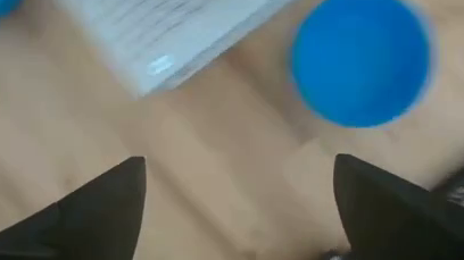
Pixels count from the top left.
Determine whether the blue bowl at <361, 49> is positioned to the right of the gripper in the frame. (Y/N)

Y

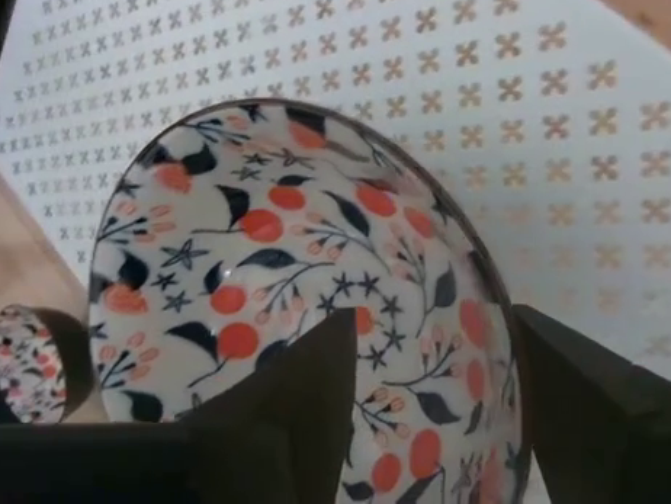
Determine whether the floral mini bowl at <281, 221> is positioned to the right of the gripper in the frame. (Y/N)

N

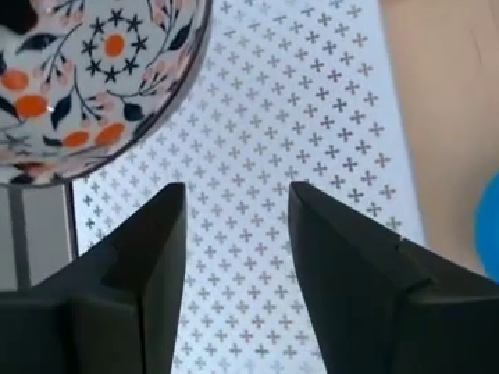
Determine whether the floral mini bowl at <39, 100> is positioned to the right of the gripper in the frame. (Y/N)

N

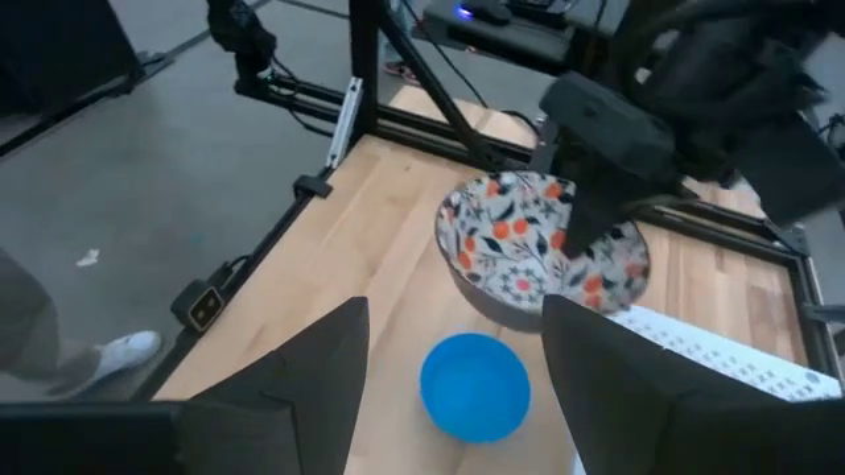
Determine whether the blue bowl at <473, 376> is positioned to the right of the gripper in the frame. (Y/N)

Y

